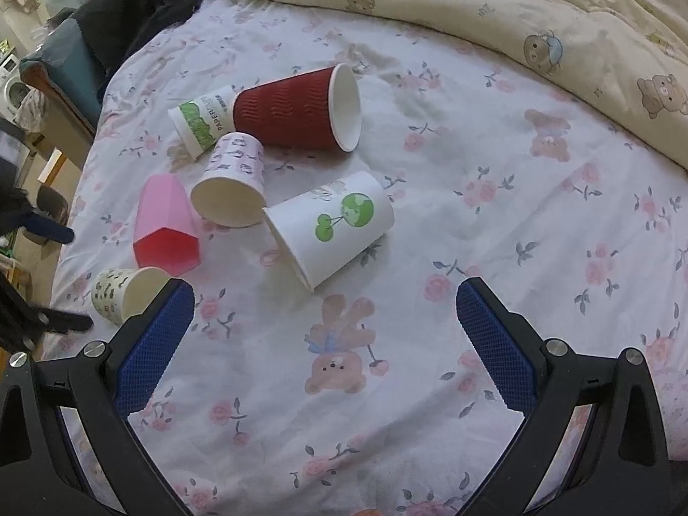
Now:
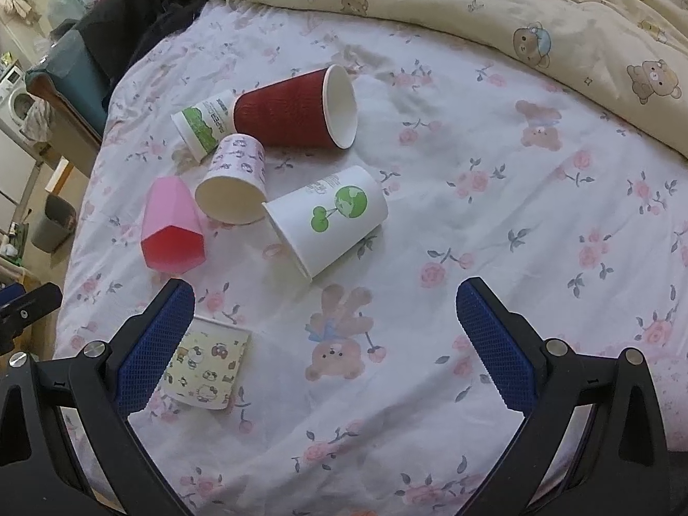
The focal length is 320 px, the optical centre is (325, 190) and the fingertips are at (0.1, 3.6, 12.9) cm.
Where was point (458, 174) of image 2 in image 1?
[465, 183]
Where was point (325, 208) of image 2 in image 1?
[330, 216]
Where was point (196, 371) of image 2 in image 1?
[189, 380]
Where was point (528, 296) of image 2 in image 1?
[535, 312]
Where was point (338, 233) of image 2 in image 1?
[343, 242]
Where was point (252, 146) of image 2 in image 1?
[252, 145]
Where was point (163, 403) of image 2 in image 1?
[154, 411]
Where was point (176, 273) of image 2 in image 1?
[172, 275]
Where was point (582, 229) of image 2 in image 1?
[589, 244]
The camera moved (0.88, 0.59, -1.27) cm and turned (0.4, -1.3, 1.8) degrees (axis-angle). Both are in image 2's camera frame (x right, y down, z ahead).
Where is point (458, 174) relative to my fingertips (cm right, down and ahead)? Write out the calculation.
Same point in image 1: (465, 183)
Lens distortion: too large to triangulate
Depth by eye ≈ 27.2 cm
Right of the camera ≈ 12.1 cm
Down from the camera ≈ -1.4 cm
Offset = (right, down, depth) − fingertips = (12.1, -1.4, 27.2) − (0.1, 3.6, 12.9) = (12.0, -5.0, 14.3) cm
Between the fingers? no
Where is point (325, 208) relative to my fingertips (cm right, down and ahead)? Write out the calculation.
Same point in image 1: (330, 216)
Lens distortion: too large to triangulate
Depth by eye ≈ 22.7 cm
Right of the camera = (x − centre x) × depth ÷ focal length = (325 − 325) × 22.7 ÷ 320 = 0.0 cm
Down from the camera = (y − centre y) × depth ÷ focal length = (208 − 190) × 22.7 ÷ 320 = 1.3 cm
Offset = (right, down, depth) − fingertips = (0.0, 1.3, 22.7) − (0.1, 3.6, 12.9) = (-0.1, -2.3, 9.8) cm
Between the fingers? no
